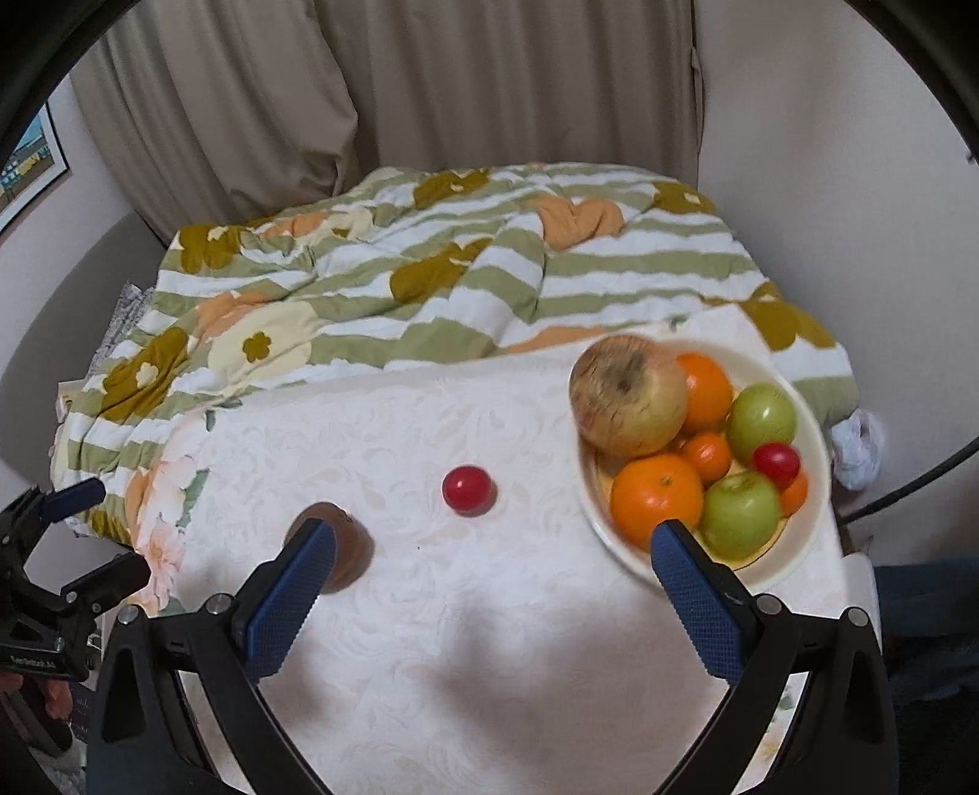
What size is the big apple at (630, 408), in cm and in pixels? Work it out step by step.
Real size ≈ 7.0 cm
Opposite edges: (623, 334), (635, 459)
Size in pixels = √((635 − 623)² + (459 − 334)²) = 126 px
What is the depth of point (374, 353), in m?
0.593
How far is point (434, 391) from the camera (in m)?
0.310
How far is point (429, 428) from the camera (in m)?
0.291
